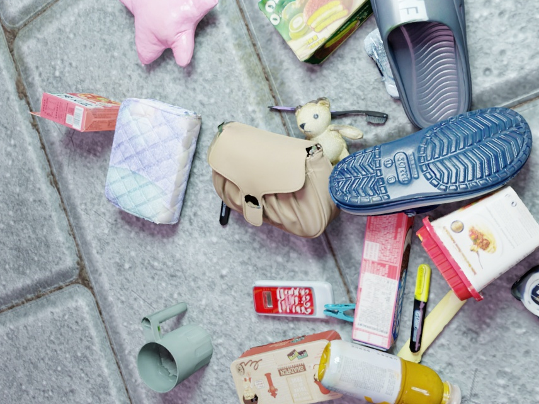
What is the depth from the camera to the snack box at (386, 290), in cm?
80.0
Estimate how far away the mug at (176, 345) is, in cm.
95.7
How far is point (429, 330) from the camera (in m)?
0.790
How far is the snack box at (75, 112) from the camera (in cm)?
99.4
